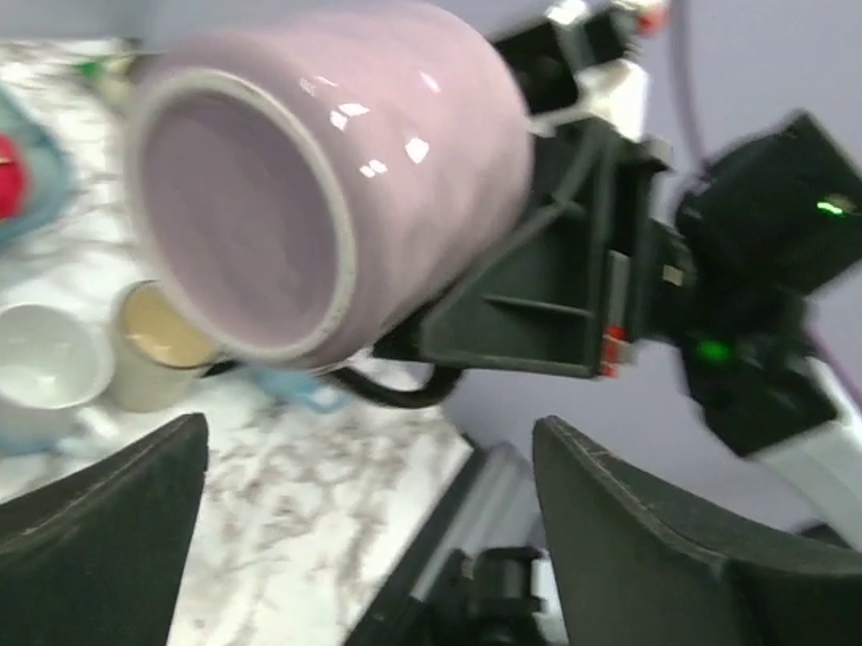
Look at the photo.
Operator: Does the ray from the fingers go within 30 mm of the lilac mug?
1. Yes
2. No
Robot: 2
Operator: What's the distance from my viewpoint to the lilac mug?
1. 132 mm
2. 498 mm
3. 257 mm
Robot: 1
